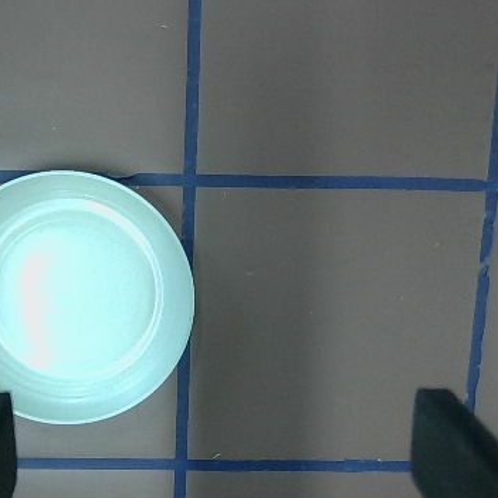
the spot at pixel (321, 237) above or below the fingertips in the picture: above
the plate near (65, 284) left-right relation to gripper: left
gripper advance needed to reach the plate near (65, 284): 353 mm
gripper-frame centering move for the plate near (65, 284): 97 mm to the left; 68 mm down
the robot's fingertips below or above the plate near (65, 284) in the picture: below
